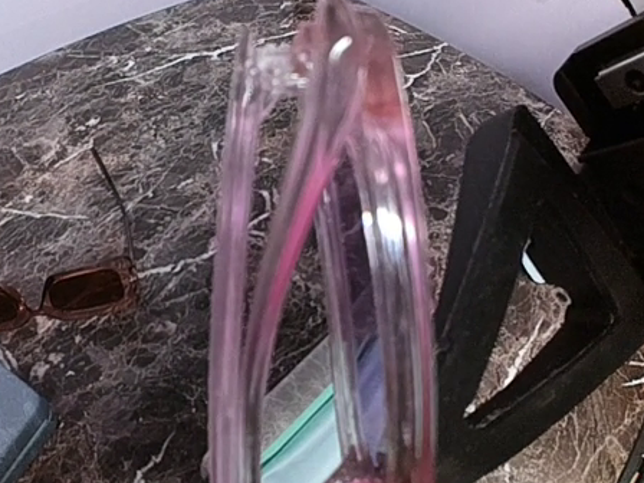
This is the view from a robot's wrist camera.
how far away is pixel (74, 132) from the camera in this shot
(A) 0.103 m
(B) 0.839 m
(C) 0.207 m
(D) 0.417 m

D

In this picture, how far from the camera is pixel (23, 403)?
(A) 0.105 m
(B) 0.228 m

B

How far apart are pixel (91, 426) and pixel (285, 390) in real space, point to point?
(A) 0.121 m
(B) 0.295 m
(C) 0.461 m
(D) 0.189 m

A

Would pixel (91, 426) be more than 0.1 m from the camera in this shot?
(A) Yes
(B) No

A

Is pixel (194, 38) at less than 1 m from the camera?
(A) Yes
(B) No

A

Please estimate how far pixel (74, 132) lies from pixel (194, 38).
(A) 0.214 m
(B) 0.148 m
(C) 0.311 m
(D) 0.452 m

A

